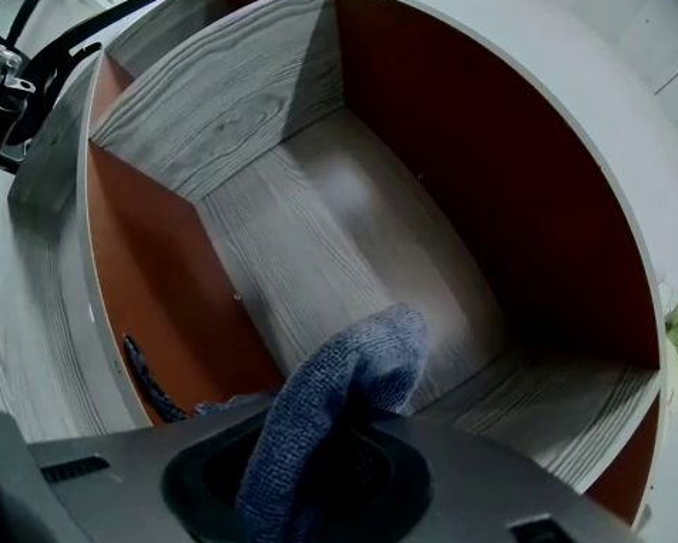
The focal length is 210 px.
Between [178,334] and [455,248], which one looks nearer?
[178,334]

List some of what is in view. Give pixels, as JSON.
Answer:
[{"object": "blue knitted cloth", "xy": [328, 399]}]

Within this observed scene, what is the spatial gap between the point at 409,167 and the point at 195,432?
9.53 inches

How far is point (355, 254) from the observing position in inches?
7.59

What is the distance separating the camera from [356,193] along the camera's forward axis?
0.202 meters

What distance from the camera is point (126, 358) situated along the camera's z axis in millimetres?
56

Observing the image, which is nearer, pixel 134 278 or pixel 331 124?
pixel 134 278

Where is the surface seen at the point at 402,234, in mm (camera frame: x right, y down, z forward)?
(57, -33, 194)

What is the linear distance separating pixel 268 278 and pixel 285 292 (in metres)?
0.022

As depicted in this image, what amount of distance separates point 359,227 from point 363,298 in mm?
64

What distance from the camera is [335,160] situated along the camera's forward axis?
20.8cm

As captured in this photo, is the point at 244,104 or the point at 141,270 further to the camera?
the point at 244,104

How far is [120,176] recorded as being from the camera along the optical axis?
103mm

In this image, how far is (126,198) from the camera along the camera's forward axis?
0.331 ft

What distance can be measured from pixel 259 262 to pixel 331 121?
17.2 centimetres

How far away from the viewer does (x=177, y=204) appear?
17.0cm

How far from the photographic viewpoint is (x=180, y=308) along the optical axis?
0.106m

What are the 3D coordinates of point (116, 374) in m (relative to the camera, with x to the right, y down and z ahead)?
(-0.086, 0.039, 0.051)
